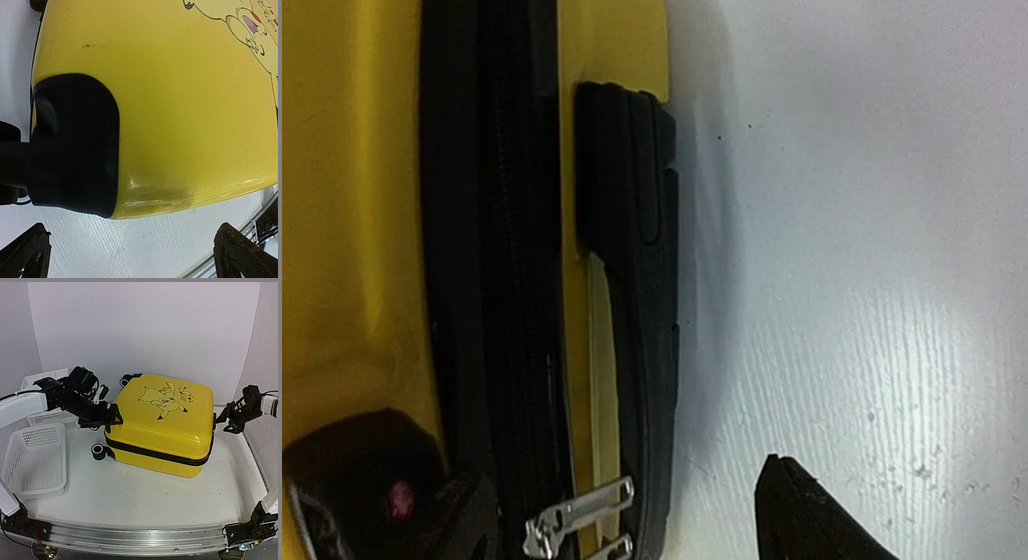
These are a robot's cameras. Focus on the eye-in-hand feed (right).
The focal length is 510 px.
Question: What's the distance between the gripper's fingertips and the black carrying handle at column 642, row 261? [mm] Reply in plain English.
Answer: The gap from the gripper tips to the black carrying handle at column 642, row 261 is around 79 millimetres.

